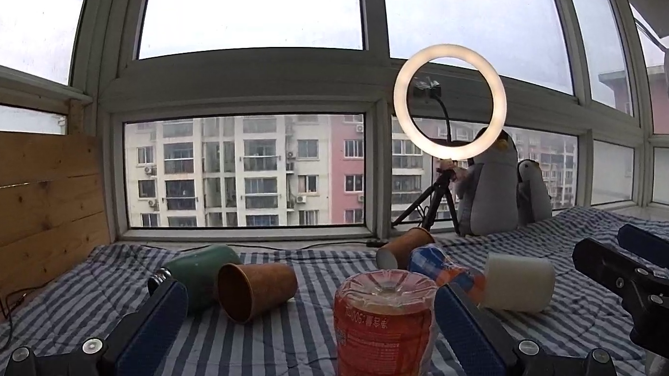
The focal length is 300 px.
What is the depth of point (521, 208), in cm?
69.3
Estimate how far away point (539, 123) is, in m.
0.745
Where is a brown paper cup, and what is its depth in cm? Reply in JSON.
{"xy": [256, 290], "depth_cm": 31.6}
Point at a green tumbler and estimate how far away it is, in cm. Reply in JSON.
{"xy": [194, 268], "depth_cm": 34.0}
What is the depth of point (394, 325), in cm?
17.4
